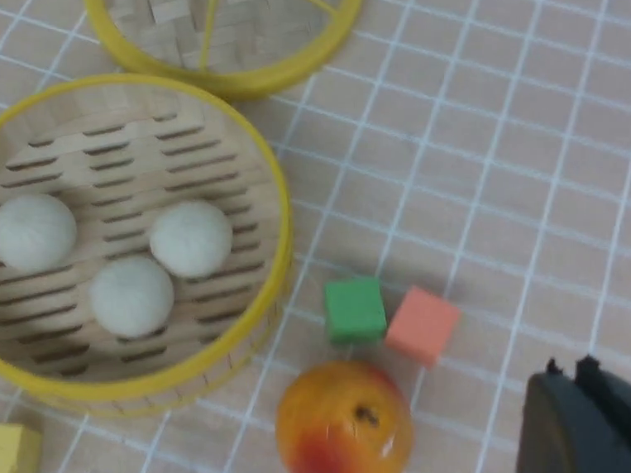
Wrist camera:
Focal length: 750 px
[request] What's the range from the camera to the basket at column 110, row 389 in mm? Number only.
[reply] 421
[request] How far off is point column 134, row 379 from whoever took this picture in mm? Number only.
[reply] 457
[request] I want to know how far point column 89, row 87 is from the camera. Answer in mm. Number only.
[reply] 502
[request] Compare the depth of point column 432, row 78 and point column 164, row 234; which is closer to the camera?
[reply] point column 164, row 234
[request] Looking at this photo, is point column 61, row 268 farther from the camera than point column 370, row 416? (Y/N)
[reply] Y.
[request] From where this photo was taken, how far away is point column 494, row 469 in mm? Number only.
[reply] 469
